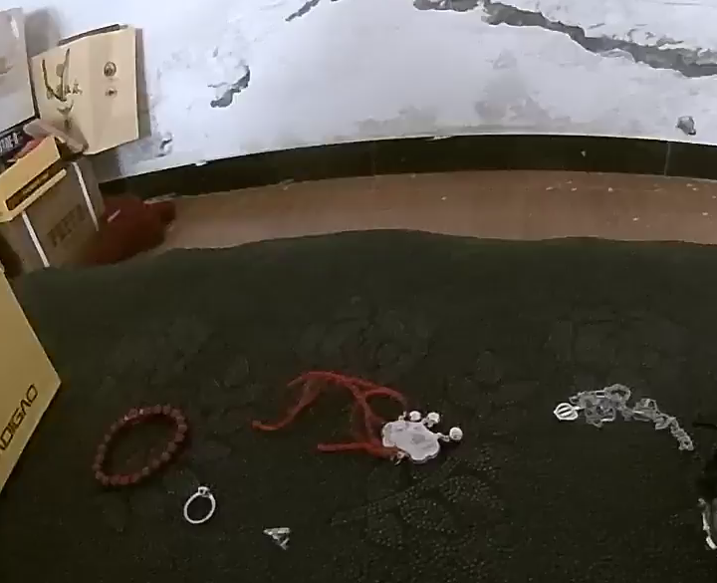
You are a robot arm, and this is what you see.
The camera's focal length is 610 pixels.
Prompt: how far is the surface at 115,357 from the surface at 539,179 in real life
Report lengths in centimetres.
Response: The distance is about 134 cm.

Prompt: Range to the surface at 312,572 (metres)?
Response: The camera is 0.27 m from the surface at 312,572.

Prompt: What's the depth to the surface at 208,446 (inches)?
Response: About 14 in.

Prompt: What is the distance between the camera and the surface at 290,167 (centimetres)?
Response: Approximately 177 cm.

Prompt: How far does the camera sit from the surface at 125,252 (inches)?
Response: Somewhere near 64 in.

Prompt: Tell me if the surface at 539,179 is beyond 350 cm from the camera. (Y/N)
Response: N.

